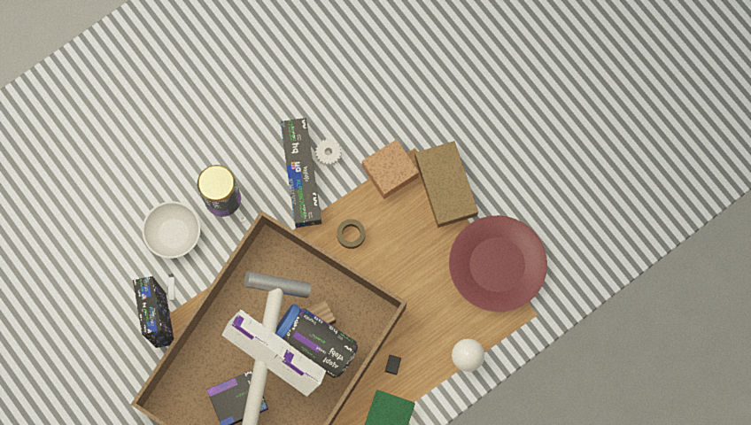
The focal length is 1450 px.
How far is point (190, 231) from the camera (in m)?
2.586
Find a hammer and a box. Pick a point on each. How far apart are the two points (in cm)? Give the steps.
Hammer: at (271, 325), depth: about 243.7 cm
Box: at (390, 169), depth: about 257.8 cm
Offset in the image plane: about 33.3 cm
Depth offset = 257.8 - 243.7 = 14.1 cm
Distance = sqrt(offset in the image plane^2 + depth offset^2) = sqrt(33.3^2 + 14.1^2) = 36.2 cm
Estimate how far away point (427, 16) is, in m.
2.688
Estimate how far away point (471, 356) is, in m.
2.489
